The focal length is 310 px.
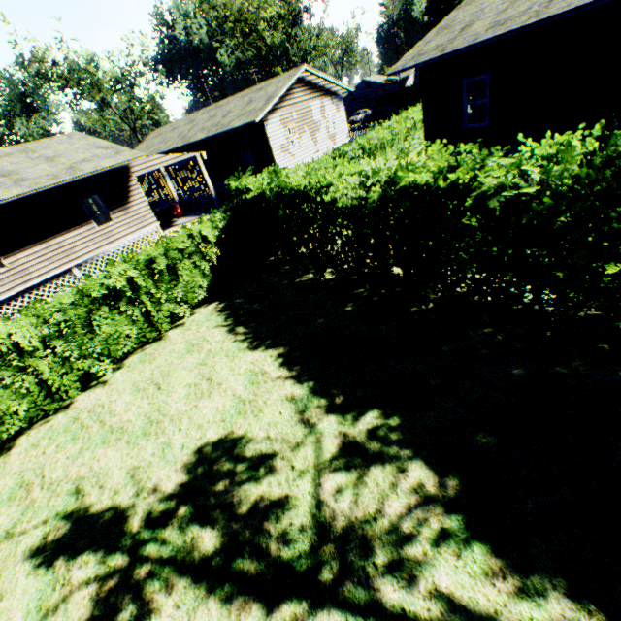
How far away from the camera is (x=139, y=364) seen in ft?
26.5

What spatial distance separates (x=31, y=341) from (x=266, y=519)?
20.7 ft

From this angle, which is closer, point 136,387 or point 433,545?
point 433,545

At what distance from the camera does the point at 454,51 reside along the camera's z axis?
9.96m

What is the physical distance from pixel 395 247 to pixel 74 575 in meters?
7.11

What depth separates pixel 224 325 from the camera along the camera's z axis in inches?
336

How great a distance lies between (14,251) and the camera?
13766mm

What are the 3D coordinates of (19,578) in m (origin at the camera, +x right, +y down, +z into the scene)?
(-4.04, 3.73, 4.31)

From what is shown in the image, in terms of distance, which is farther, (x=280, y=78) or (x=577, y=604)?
(x=280, y=78)

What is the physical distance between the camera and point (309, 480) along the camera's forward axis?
4.35 meters

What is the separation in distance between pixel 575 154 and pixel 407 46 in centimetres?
9414

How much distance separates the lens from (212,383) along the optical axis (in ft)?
21.8

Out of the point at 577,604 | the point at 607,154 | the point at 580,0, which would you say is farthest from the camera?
the point at 580,0

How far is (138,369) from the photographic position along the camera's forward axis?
7906mm

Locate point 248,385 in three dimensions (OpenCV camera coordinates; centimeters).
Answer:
(-125, 152, 629)

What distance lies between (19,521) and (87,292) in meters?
4.48

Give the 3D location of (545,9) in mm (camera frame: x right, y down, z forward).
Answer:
(6104, -7816, 8055)

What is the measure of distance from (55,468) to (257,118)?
19.9 metres

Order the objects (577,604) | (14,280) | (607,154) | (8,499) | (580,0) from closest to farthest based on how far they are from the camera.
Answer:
(577,604) < (607,154) < (8,499) < (580,0) < (14,280)

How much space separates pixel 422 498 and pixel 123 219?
19.0 m

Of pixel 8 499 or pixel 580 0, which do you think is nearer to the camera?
pixel 8 499

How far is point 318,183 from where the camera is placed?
7.12 metres

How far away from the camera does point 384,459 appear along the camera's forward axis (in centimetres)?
431
